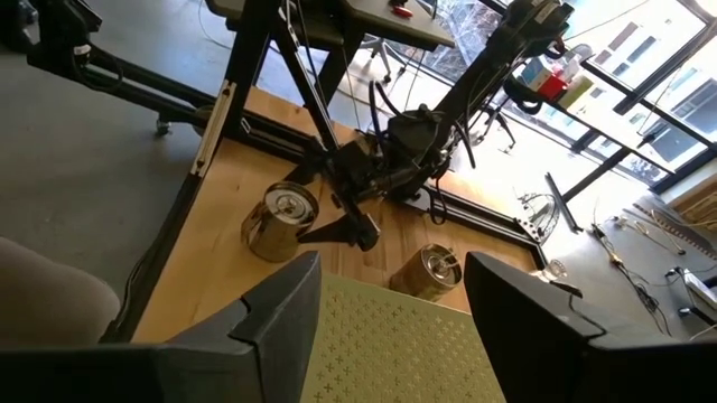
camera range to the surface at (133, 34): 1.98 m
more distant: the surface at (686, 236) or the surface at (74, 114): The surface at (686, 236)
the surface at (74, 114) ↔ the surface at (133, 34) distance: 0.76 m
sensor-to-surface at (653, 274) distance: 3.04 m
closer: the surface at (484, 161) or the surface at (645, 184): The surface at (484, 161)
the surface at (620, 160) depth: 2.85 m
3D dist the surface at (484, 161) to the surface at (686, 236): 3.04 m
